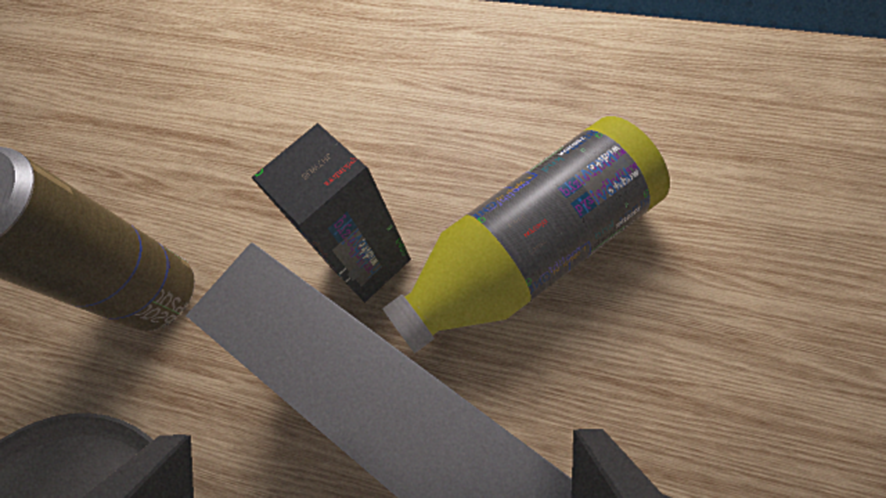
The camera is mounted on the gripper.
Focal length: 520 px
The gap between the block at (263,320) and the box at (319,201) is 0.6 in.
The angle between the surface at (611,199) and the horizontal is 40 deg.
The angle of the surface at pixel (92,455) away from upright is 90 deg.
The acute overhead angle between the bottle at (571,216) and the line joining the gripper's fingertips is 35 deg.
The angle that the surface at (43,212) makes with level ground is 90 deg.
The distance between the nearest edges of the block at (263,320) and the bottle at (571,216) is 0.3 in.
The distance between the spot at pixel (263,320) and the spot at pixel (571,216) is 6.2 in.
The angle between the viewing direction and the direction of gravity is 24 deg.
